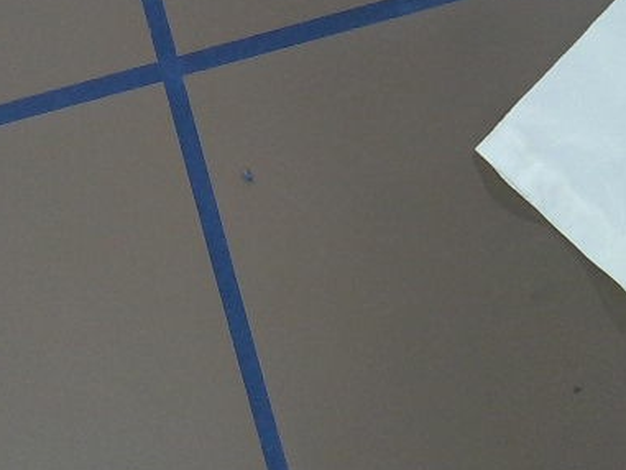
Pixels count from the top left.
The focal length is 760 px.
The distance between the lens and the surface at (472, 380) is 38.8 cm.
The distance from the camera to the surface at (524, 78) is 38.2 cm.
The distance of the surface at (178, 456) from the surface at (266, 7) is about 22.6 cm.
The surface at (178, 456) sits 37.9 cm from the camera.
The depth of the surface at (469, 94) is 38.1 cm.
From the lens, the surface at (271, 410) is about 38.1 cm away.
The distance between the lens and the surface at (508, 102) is 38.3 cm.
